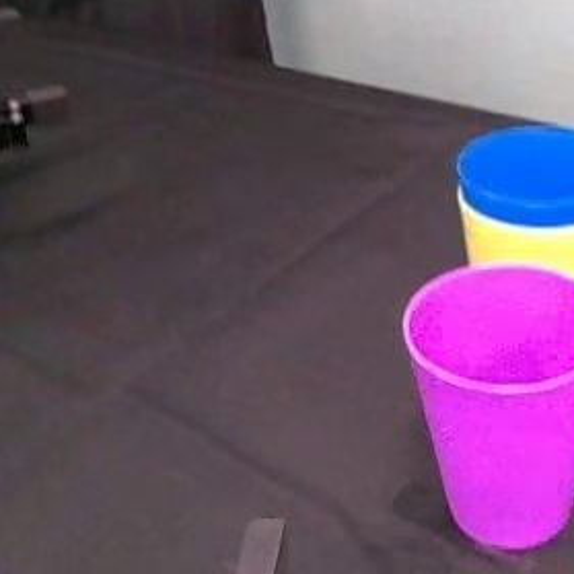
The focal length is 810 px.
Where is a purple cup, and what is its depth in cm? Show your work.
Location: (509, 340)
Edge pixels: (461, 524), (523, 266)
Size in pixels = sqrt((523 - 461)**2 + (524 - 266)**2) = 265 px
Physical size ~ 8.9 cm
Depth = focal length * physical size / size in pixels = 810 * 8.9 / 265 = 27.2 cm
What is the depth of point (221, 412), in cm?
34.1
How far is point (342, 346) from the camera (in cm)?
37.2
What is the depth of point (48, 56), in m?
0.751
